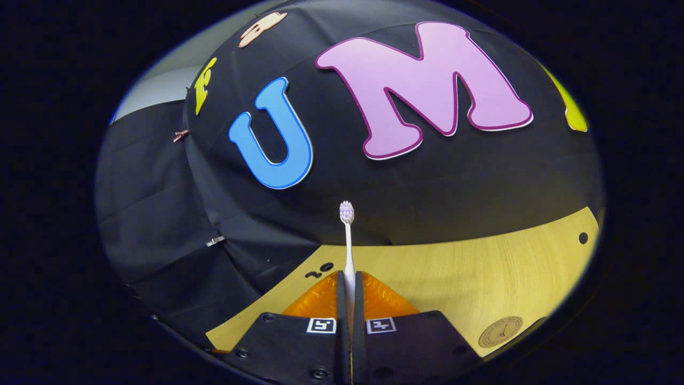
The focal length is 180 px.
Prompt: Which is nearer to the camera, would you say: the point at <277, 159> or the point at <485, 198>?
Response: point at <485, 198>

